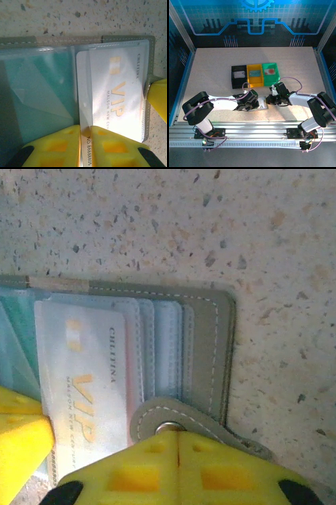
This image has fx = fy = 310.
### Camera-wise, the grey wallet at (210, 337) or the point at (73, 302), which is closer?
grey wallet at (210, 337)

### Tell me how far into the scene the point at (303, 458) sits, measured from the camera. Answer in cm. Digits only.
7.9

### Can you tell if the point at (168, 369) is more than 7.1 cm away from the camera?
Yes.

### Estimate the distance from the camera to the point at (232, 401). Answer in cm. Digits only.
8.9

